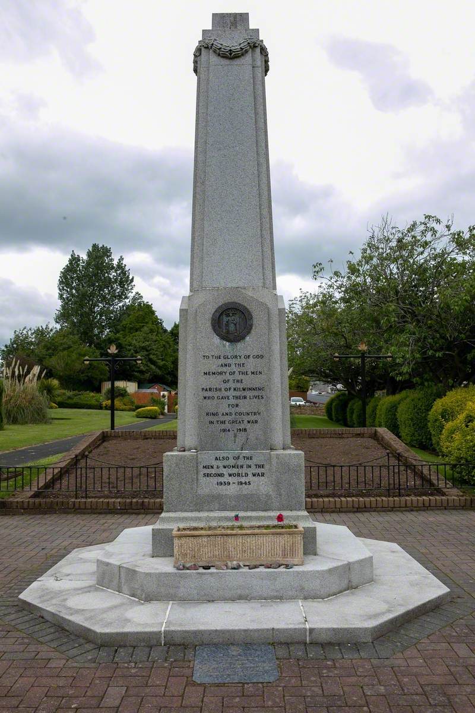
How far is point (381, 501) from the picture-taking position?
35.7 feet

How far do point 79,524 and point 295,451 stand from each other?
521 centimetres

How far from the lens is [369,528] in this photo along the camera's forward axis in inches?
370

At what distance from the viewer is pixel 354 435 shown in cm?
1661

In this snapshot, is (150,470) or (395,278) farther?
(395,278)

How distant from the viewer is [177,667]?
4.36 metres

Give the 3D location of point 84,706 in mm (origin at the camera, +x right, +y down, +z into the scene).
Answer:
(-1036, 2363, 3832)

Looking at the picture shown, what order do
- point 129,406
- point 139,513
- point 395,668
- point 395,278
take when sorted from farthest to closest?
1. point 129,406
2. point 395,278
3. point 139,513
4. point 395,668

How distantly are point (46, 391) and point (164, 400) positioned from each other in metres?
14.9

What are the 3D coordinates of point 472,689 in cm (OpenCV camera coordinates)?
(166, 235, 401)

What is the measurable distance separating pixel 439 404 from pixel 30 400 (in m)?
18.3

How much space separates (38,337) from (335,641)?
67524 mm

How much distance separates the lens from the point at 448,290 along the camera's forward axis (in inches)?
604

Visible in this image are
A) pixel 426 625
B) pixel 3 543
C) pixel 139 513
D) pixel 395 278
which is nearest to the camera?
pixel 426 625

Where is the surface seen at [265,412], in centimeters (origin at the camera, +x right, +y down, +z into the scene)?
(33, 64, 655)

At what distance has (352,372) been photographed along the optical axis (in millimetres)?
26859

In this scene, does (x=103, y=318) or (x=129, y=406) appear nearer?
(x=129, y=406)

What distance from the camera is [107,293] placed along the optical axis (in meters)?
71.2

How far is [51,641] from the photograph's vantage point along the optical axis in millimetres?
4871

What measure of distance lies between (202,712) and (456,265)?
15.1 metres

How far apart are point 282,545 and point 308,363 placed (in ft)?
67.4

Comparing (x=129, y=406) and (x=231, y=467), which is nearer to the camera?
(x=231, y=467)

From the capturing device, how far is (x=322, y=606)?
523cm
